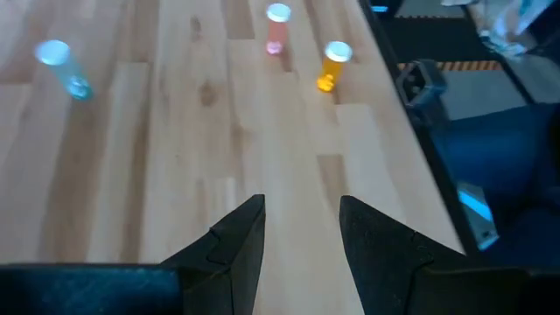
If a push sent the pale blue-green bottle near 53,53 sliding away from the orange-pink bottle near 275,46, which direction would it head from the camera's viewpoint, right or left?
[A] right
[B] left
[B] left
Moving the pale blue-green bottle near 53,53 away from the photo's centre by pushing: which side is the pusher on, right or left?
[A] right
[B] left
[A] right
